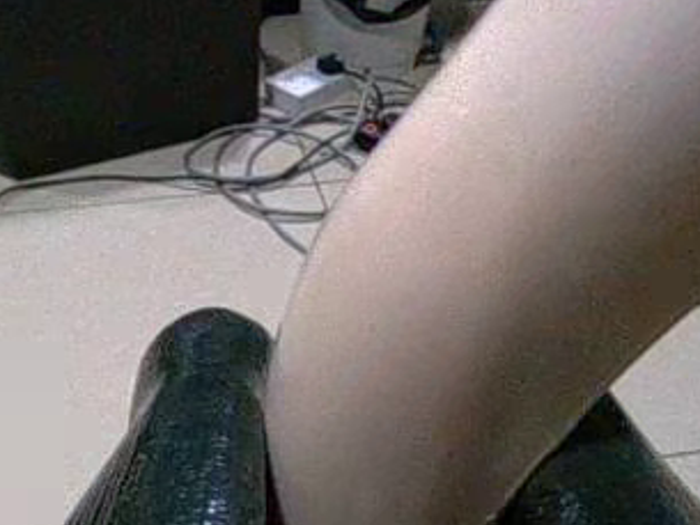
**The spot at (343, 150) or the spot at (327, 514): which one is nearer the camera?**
the spot at (327, 514)

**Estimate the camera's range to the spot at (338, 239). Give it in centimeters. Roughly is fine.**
about 7 centimeters

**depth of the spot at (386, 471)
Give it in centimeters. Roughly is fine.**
about 6 centimeters

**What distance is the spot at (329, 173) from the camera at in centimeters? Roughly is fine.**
about 126 centimeters

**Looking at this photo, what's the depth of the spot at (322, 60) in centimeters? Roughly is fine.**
about 143 centimeters

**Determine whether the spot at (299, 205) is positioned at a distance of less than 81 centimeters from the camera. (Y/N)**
N

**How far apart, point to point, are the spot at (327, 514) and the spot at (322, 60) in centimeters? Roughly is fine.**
about 140 centimeters

